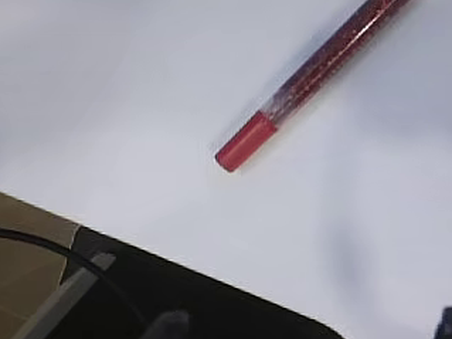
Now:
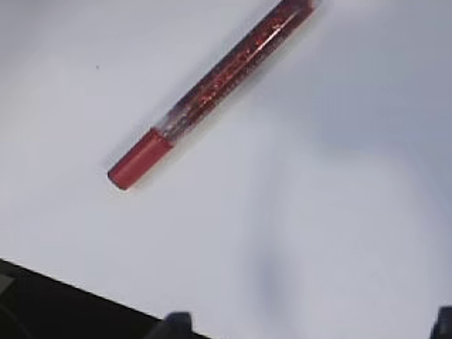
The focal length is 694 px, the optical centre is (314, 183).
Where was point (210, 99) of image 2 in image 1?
[315, 82]
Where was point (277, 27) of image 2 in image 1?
[383, 6]
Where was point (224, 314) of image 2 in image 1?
[328, 295]
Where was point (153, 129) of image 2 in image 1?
[260, 112]
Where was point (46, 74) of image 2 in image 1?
[156, 59]
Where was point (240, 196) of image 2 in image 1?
[344, 178]
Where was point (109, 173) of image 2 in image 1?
[217, 156]
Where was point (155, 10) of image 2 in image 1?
out of view
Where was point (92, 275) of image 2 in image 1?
[201, 255]
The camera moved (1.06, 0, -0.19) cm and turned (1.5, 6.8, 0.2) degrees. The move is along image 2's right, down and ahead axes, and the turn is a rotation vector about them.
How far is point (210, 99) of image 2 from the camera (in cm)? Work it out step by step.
Same point in image 1: (315, 82)
Lens distortion: small
Without the rotation = (315, 82) rotated by (-1.5, -6.8, -0.2) degrees = (232, 100)
Shift in x = 232 - 210 = 22 px
Pixels from centre = 232 - 314 = -82 px
Depth = (focal length * move right - pixels from centre * move ahead) / shift = (694 * 1.06 - (-82) * (-0.19)) / 22 = (735.64 - 15.58) / 22 = 720.06 / 22 = 32.7 cm
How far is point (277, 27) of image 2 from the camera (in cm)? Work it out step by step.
Same point in image 1: (383, 6)
Lens distortion: small
Without the rotation = (383, 6) rotated by (-1.5, -6.8, -0.2) degrees = (300, 26)
Shift in x = 300 - 277 = 23 px
Pixels from centre = 300 - 314 = -14 px
Depth = (focal length * move right - pixels from centre * move ahead) / shift = (694 * 1.06 - (-14) * (-0.19)) / 23 = (735.64 - 2.66) / 23 = 732.98 / 23 = 31.9 cm
